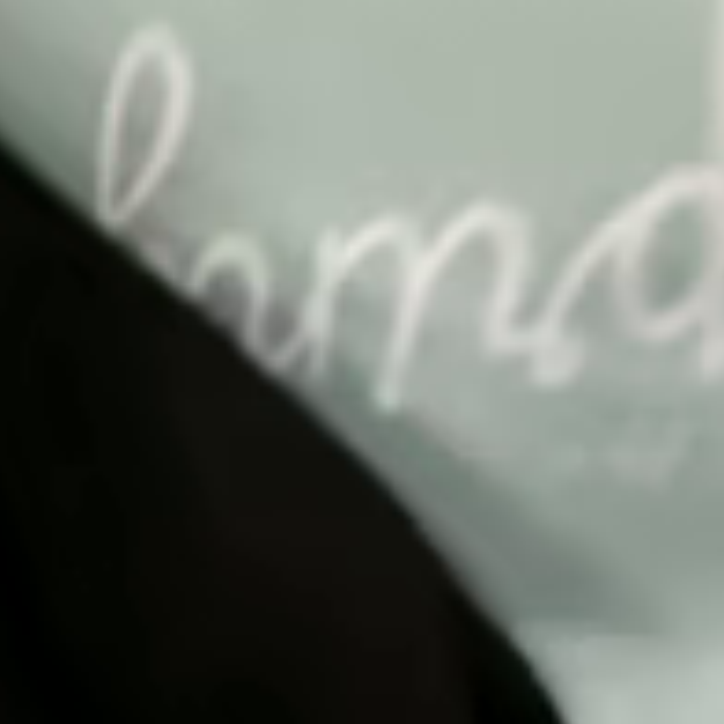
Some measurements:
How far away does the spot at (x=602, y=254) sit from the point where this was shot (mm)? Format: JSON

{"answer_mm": 165}

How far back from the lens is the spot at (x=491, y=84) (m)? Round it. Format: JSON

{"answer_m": 0.16}

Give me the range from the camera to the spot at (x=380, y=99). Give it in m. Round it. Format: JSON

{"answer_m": 0.17}

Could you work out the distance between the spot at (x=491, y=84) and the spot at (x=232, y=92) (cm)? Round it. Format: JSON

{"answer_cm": 3}

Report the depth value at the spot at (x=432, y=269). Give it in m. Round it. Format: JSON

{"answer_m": 0.18}

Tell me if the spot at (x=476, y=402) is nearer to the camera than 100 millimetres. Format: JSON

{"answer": false}

